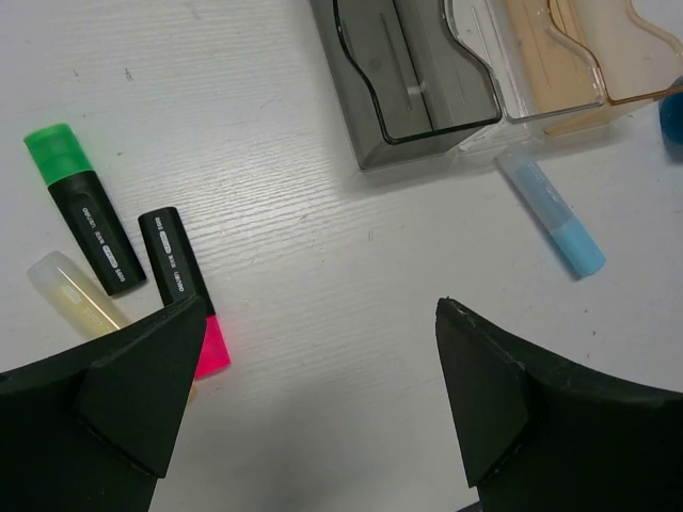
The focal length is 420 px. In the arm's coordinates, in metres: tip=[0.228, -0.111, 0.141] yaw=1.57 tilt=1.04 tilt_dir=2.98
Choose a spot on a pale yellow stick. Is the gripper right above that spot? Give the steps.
Pale yellow stick: at (75, 293)
Spot straight below the gripper: (275, 311)
Offset right in the picture ≈ -0.118 m
Offset up in the picture ≈ 0.010 m
Picture right, in the arm's axes = (cos(yaw), sin(yaw)) = (cos(1.57), sin(1.57)) = (0.001, 1.000)
Picture up, in the arm's axes = (-sin(yaw), cos(yaw)) = (-1.000, 0.001)
Move = offset right * picture right + offset up * picture up = -0.118 * (0.001, 1.000) + 0.010 * (-1.000, 0.001) = (-0.010, -0.118) m
Target = tip + move = (0.228, -0.111) + (-0.010, -0.118) = (0.218, -0.229) m
Length of the move = sqrt((-0.010)^2 + (-0.118)^2) = 0.118 m
Lined up (within 0.02 m)? 0.118 >= 0.02, so no
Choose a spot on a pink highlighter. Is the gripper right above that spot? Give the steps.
Pink highlighter: at (184, 283)
Spot straight below the gripper: (275, 311)
Offset right in the picture ≈ -0.057 m
Offset up in the picture ≈ 0.017 m
Picture right, in the arm's axes = (cos(yaw), sin(yaw)) = (cos(1.57), sin(1.57)) = (0.001, 1.000)
Picture up, in the arm's axes = (-sin(yaw), cos(yaw)) = (-1.000, 0.001)
Move = offset right * picture right + offset up * picture up = -0.057 * (0.001, 1.000) + 0.017 * (-1.000, 0.001) = (-0.017, -0.057) m
Target = tip + move = (0.228, -0.111) + (-0.017, -0.057) = (0.211, -0.168) m
Length of the move = sqrt((-0.017)^2 + (-0.057)^2) = 0.059 m
Lined up (within 0.02 m)? 0.059 >= 0.02, so no
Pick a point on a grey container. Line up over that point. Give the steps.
Grey container: at (415, 80)
Spot straight below the gripper: (275, 311)
Offset right in the picture ≈ 0.102 m
Offset up in the picture ≈ 0.174 m
Picture right, in the arm's axes = (cos(yaw), sin(yaw)) = (cos(1.57), sin(1.57)) = (0.001, 1.000)
Picture up, in the arm's axes = (-sin(yaw), cos(yaw)) = (-1.000, 0.001)
Move = offset right * picture right + offset up * picture up = 0.102 * (0.001, 1.000) + 0.174 * (-1.000, 0.001) = (-0.174, 0.102) m
Target = tip + move = (0.228, -0.111) + (-0.174, 0.102) = (0.054, -0.009) m
Length of the move = sqrt((-0.174)^2 + 0.102^2) = 0.202 m
Lined up already (within 0.02 m)? 0.202 >= 0.02, so no
